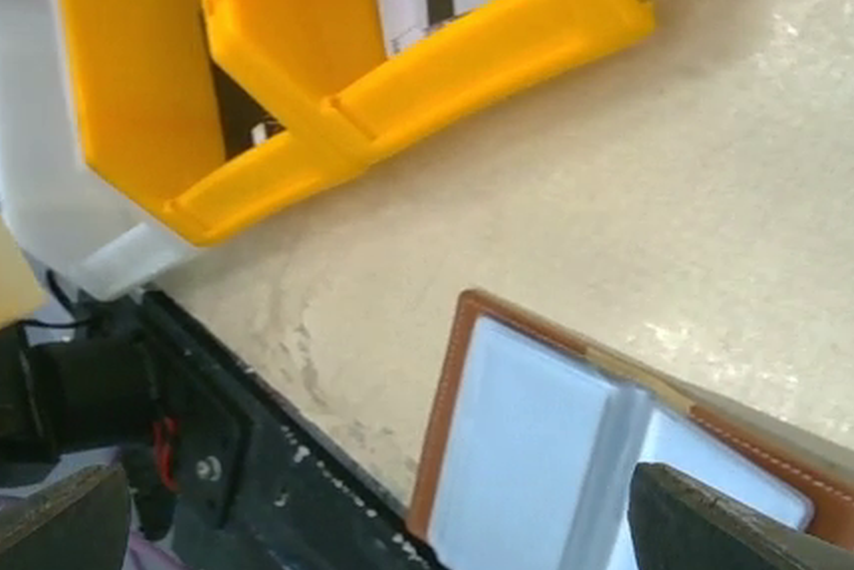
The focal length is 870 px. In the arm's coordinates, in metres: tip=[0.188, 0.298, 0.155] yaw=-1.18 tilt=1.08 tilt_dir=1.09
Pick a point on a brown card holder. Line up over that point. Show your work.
Brown card holder: pixel (851, 517)
Going straight down, the gripper lands at: (768, 408)
Offset right in the picture: about 0.028 m
Offset up in the picture: about -0.022 m
Picture right, in the arm's axes = (cos(yaw), sin(yaw)) = (cos(-1.18), sin(-1.18)) = (0.381, -0.925)
Picture up, in the arm's axes = (-sin(yaw), cos(yaw)) = (0.925, 0.381)
Move = offset right * picture right + offset up * picture up = 0.028 * (0.381, -0.925) + (-0.022) * (0.925, 0.381) = (-0.010, -0.034) m
New position = tip + move = (0.188, 0.298) + (-0.010, -0.034) = (0.178, 0.264) m
Distance to move = sqrt((-0.010)^2 + (-0.034)^2) = 0.035 m
Lined up before the move (within 0.02 m)? 0.035 >= 0.02, so no
